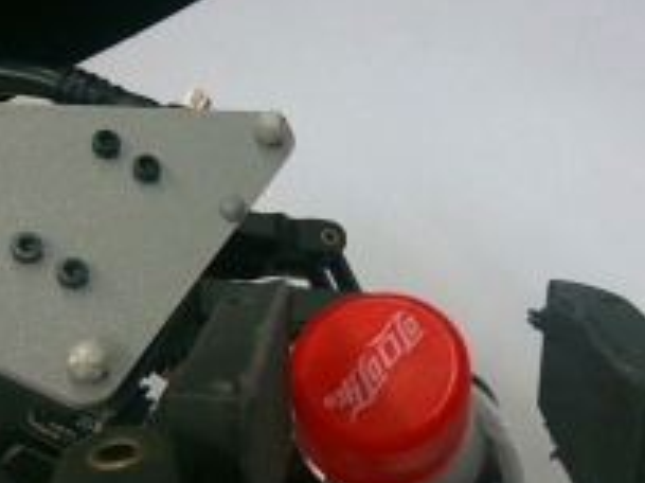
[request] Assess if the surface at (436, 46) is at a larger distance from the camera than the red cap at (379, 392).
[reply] Yes
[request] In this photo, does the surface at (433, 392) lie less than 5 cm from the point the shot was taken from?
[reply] No
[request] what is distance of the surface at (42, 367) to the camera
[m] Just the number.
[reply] 0.126
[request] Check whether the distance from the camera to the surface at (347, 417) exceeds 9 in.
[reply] No
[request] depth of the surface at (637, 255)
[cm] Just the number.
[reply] 33.7
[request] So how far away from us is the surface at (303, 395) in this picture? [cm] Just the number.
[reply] 10.4
